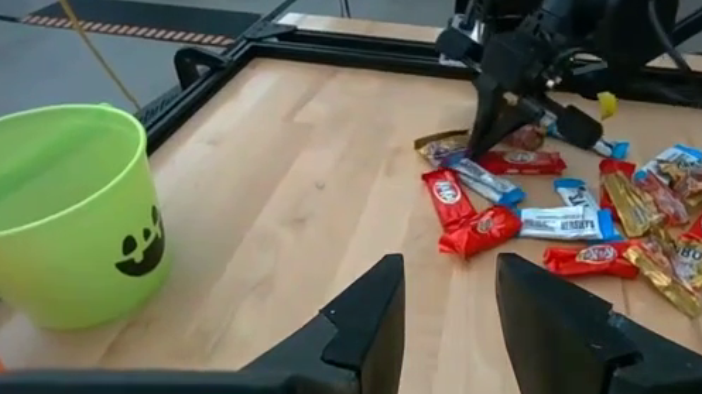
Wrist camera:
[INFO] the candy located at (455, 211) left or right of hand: Right
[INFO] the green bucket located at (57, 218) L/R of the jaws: Left
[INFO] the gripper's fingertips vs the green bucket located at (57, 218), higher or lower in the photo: Lower
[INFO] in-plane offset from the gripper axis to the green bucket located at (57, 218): Left 21.5 cm and down 4.4 cm
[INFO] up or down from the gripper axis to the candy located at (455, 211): Down
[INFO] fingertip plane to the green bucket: 14.8 cm
